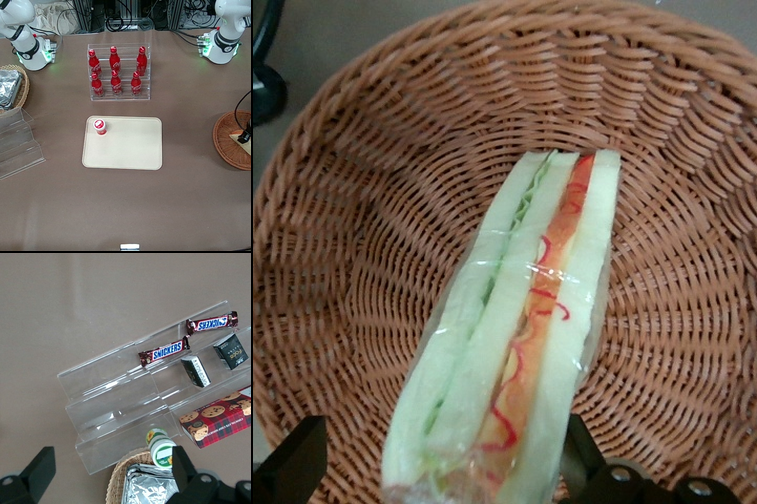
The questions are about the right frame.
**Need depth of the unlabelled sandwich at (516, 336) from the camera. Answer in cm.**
12.9

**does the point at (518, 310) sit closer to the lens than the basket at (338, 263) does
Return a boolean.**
True

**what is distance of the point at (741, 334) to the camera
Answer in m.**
0.197

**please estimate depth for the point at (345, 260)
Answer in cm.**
23.6

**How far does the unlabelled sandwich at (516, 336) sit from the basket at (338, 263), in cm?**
14.6

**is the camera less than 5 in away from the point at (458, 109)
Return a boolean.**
False

